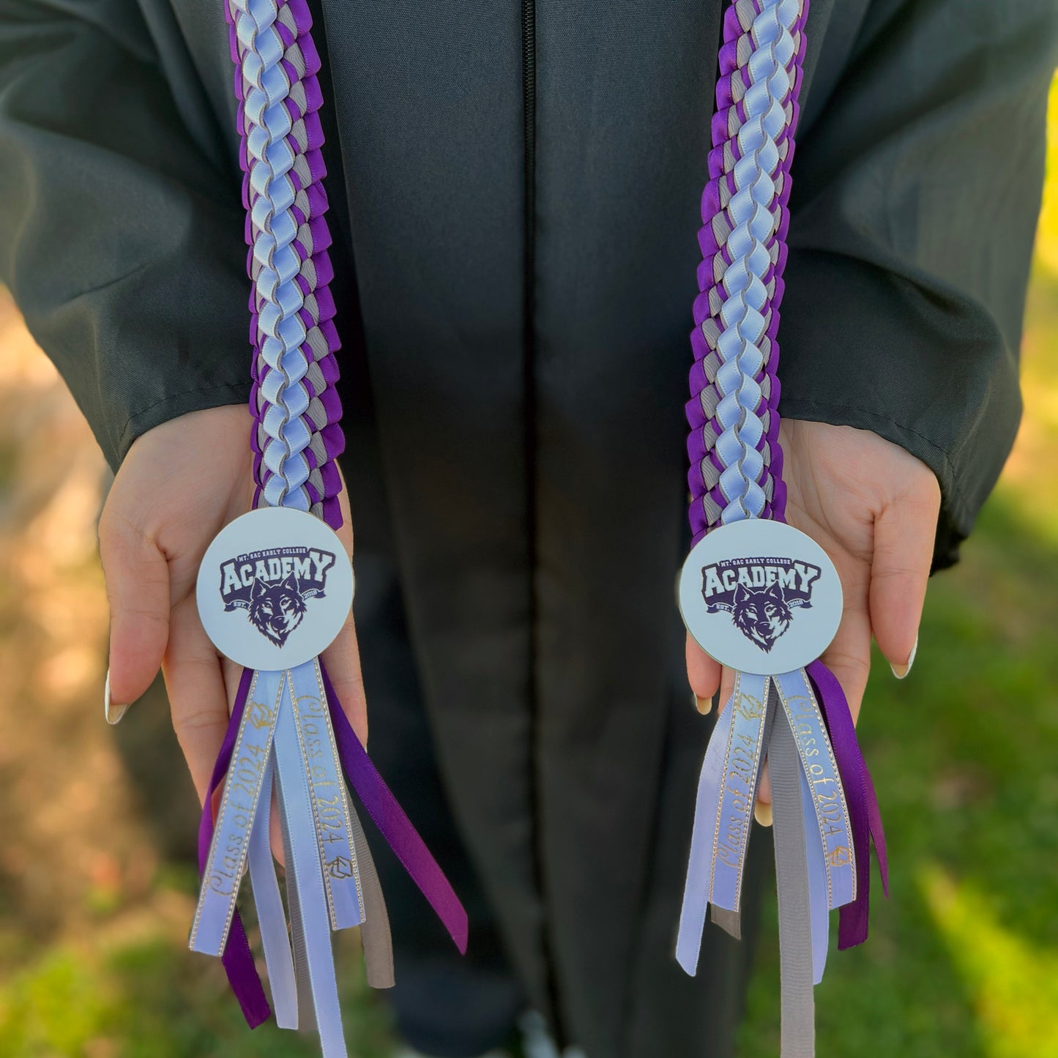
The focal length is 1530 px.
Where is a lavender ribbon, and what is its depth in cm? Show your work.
Position in the image: (737, 807)
Opposite edges: (693, 972), (782, 674)
Size in pixels = sqrt((782 - 693)**2 + (972 - 674)**2) = 311 px
Real size ~ 11.0 cm
Distance from the camera = focal length * real size / size in pixels = 1530 * 11.0 / 311 = 54.1 cm
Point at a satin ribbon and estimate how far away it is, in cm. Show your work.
Position in the image: (314, 850)
Opposite edges: (285, 672), (327, 1056)
Size in pixels = sqrt((327 - 285)**2 + (1056 - 672)**2) = 386 px
Real size ~ 13.5 cm
Distance from the camera = focal length * real size / size in pixels = 1530 * 13.5 / 386 = 53.5 cm
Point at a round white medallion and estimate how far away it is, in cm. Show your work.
Position in the image: (760, 597)
Opposite edges: (684, 563), (836, 630)
Size in pixels = sqrt((836 - 684)**2 + (630 - 563)**2) = 166 px
Real size ~ 5.9 cm
Distance from the camera = focal length * real size / size in pixels = 1530 * 5.9 / 166 = 54.4 cm
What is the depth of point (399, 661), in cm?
74.4
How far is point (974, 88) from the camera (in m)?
0.565
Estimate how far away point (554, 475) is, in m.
0.628
